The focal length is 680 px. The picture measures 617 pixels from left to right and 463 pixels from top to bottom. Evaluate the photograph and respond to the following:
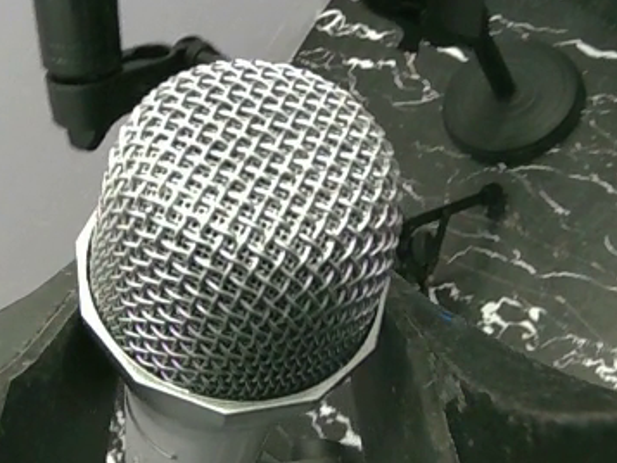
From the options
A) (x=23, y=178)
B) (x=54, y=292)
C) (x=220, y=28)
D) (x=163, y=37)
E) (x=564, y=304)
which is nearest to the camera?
(x=54, y=292)

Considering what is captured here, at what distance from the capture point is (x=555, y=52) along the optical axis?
552 millimetres

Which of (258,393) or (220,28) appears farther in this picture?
(220,28)

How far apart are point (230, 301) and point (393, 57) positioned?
1.931ft

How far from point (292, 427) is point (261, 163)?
37mm

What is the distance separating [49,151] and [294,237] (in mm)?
523

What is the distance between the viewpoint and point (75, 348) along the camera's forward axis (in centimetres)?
9.9

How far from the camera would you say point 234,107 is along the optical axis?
0.091 meters

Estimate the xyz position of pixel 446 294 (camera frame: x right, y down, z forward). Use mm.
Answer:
(103, 47, 530)

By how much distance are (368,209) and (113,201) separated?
35 millimetres

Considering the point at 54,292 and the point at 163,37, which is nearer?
the point at 54,292

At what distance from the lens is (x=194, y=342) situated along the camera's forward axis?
9.4 cm

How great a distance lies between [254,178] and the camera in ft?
0.288

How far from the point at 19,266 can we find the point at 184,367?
552 millimetres

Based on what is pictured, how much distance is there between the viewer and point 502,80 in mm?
530

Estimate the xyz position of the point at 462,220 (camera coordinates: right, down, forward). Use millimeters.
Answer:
(120, -10, 547)

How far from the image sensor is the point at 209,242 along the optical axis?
0.086 meters

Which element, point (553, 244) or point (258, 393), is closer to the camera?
point (258, 393)

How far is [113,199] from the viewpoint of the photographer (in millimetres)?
92

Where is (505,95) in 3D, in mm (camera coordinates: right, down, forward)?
(155, -108, 545)

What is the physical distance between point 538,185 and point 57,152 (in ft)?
1.285

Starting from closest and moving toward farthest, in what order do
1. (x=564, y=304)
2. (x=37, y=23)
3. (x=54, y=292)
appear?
1. (x=54, y=292)
2. (x=37, y=23)
3. (x=564, y=304)

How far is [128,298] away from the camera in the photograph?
0.305 feet
